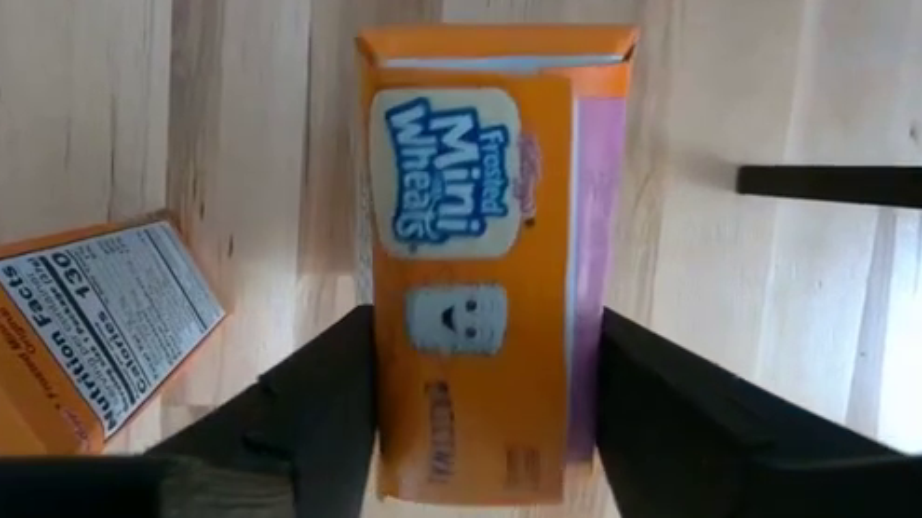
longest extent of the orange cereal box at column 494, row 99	7.2 cm
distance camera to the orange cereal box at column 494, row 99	8.3 cm
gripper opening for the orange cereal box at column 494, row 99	3.5 cm
